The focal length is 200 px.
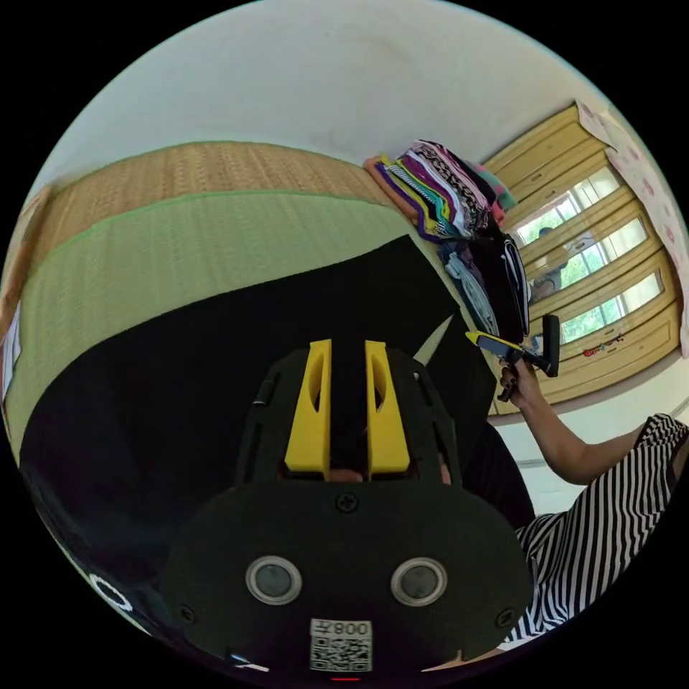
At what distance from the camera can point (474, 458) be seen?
48.2cm

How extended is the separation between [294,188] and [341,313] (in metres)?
0.384

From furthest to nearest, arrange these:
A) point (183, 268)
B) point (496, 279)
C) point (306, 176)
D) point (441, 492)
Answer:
1. point (496, 279)
2. point (306, 176)
3. point (183, 268)
4. point (441, 492)

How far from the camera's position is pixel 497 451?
0.487m

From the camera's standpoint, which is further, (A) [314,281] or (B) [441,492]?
(A) [314,281]

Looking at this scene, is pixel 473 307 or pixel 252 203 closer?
pixel 252 203

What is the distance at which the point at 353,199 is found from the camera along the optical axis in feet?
1.885

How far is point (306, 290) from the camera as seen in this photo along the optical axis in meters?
0.366

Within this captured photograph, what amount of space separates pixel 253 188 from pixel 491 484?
3.282 ft

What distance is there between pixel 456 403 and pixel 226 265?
23.99 inches

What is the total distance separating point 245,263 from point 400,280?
414 mm

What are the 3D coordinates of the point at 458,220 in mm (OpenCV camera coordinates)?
(458, -545, 666)

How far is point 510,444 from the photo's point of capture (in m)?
1.853

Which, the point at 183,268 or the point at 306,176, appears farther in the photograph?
the point at 306,176

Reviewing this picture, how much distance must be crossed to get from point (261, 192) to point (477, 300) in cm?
84.7

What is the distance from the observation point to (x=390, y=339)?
45.0cm

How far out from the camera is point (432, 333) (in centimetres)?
55.4

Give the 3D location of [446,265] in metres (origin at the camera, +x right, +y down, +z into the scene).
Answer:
(0.416, -0.362, 0.752)

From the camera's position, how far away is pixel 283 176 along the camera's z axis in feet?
1.368

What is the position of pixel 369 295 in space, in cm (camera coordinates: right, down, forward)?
(5.1, -13.2, 46.2)

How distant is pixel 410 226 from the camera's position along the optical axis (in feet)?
2.463

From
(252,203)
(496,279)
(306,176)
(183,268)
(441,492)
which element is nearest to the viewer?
(441,492)

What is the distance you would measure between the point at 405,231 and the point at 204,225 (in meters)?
0.701
